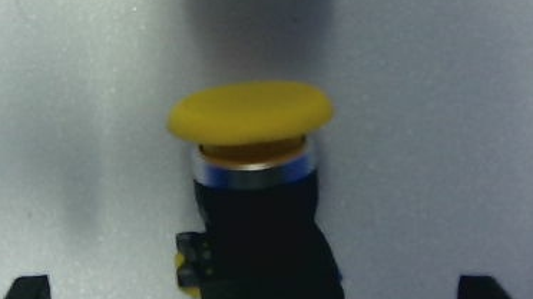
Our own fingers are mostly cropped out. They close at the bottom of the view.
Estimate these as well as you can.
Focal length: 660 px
1. Across and up/down, how far is the yellow-capped button seen at (241, 113) from where the TCP is pointing? Tell me briefly.
5 mm left and 43 mm up, roughly.
